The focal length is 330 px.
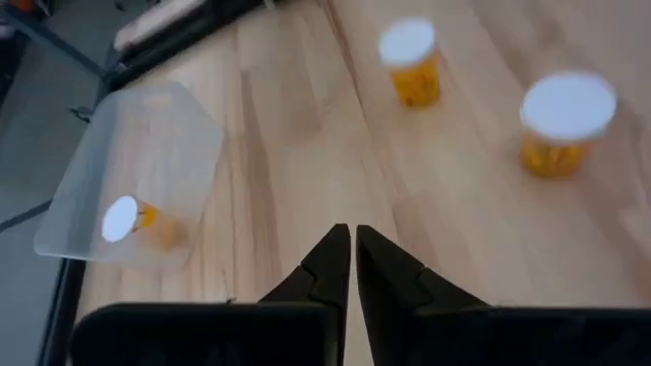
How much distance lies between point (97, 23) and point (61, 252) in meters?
3.506

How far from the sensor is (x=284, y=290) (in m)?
0.064

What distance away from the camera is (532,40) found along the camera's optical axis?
28.5 cm

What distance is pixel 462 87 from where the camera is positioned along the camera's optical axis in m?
0.294

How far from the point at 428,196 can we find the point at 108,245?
0.949 feet

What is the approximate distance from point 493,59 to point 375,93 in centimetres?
10.9

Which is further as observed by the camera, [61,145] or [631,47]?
[61,145]

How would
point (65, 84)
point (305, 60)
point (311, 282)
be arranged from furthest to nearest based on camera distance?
1. point (65, 84)
2. point (305, 60)
3. point (311, 282)

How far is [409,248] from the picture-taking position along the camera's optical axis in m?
0.256

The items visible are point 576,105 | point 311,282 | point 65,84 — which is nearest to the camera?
point 311,282

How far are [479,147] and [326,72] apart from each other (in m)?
0.192

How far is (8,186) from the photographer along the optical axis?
2.571 metres

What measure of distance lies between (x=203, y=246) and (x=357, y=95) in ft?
0.730

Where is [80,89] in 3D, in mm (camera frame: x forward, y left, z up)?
(2717, 2065, 804)

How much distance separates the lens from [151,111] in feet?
1.371

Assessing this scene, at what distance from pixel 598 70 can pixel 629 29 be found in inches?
1.64

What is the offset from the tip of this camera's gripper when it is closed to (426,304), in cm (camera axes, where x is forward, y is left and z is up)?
(-5.1, -0.7, -0.2)

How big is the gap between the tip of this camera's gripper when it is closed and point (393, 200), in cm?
17.3

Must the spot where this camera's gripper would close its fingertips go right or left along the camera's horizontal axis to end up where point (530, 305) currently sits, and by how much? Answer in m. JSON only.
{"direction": "right", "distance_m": 0.120}

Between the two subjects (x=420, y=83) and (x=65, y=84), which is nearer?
(x=420, y=83)

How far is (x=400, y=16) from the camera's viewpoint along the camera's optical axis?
361mm

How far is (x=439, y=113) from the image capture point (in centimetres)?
29.3

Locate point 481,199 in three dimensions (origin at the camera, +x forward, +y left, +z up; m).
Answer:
(0.248, -0.116, -0.010)

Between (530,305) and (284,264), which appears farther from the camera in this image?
(284,264)

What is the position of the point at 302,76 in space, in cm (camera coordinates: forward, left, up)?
(38.7, 3.0, 12.9)

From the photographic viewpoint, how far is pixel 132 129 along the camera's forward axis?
42.9cm

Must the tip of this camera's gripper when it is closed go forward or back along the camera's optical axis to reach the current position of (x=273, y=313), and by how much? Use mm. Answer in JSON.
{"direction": "back", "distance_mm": 74}
